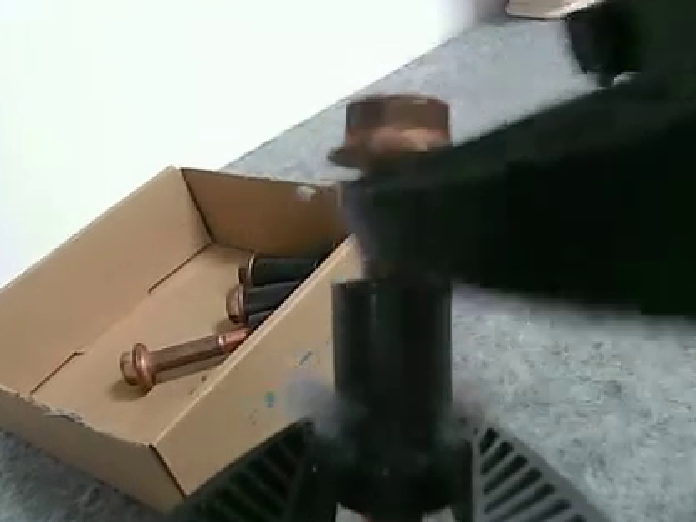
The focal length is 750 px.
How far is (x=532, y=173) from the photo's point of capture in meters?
0.072

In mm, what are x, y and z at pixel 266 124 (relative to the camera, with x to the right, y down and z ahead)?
(-56, -95, 537)

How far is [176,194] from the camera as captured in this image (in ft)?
1.335

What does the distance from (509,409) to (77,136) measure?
1.050 ft

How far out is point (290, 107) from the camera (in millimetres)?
544

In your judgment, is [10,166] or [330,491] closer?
[330,491]

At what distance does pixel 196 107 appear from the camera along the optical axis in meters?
0.503

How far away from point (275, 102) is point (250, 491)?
45.1 cm

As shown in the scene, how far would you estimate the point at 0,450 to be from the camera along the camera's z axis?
0.328m

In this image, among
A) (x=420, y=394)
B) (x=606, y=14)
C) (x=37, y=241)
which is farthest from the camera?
(x=37, y=241)

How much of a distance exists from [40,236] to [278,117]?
17.7 centimetres

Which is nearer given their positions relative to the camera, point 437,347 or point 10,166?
point 437,347

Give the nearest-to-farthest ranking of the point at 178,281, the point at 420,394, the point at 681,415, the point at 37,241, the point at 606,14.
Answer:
the point at 420,394 < the point at 606,14 < the point at 681,415 < the point at 178,281 < the point at 37,241

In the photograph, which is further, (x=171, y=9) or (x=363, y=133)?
(x=171, y=9)

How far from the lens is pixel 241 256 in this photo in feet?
1.350

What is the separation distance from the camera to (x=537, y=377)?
0.277m

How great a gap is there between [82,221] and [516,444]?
0.414 meters

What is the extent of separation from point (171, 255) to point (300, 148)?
5.59 inches

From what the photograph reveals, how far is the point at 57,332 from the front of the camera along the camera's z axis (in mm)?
366

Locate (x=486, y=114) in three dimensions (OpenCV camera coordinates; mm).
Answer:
(87, -91, 478)

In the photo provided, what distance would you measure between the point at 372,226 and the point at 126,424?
24.9 centimetres

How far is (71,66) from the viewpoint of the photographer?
17.73 inches

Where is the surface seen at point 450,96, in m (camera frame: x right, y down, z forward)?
(0.070, -0.111, 0.518)
